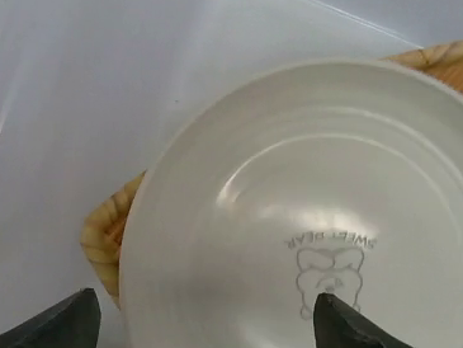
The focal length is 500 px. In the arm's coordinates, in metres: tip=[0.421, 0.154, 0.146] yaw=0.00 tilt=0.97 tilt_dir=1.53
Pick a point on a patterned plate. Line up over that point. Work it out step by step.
Patterned plate: pixel (404, 217)
Going straight down, the gripper lands at: (201, 297)
Error right in the picture ~ 0.090 m
Error up in the picture ~ 0.038 m
Picture right, in the arm's axes = (cos(yaw), sin(yaw)) = (cos(0.00), sin(0.00)) = (1.000, 0.000)
Picture up, in the arm's axes = (-sin(yaw), cos(yaw)) = (0.000, 1.000)
Move = error right * picture right + error up * picture up = 0.090 * (1.000, 0.000) + 0.038 * (0.000, 1.000) = (0.090, 0.038) m
New position = tip + move = (0.421, 0.154) + (0.090, 0.038) = (0.511, 0.192) m
Length of the move = sqrt(0.090**2 + 0.038**2) = 0.098 m
Lined up to begin with (within 0.02 m)? 0.098 >= 0.02, so no
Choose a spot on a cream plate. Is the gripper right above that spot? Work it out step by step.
Cream plate: pixel (334, 267)
Going straight down, the gripper lands at: (201, 297)
Error right in the picture ~ 0.059 m
Error up in the picture ~ 0.015 m
Picture right, in the arm's axes = (cos(yaw), sin(yaw)) = (cos(0.00), sin(0.00)) = (1.000, 0.000)
Picture up, in the arm's axes = (-sin(yaw), cos(yaw)) = (0.000, 1.000)
Move = error right * picture right + error up * picture up = 0.059 * (1.000, 0.000) + 0.015 * (0.000, 1.000) = (0.059, 0.015) m
New position = tip + move = (0.421, 0.154) + (0.059, 0.015) = (0.480, 0.169) m
Length of the move = sqrt(0.059**2 + 0.015**2) = 0.061 m
Lined up (within 0.02 m)? 0.061 >= 0.02, so no
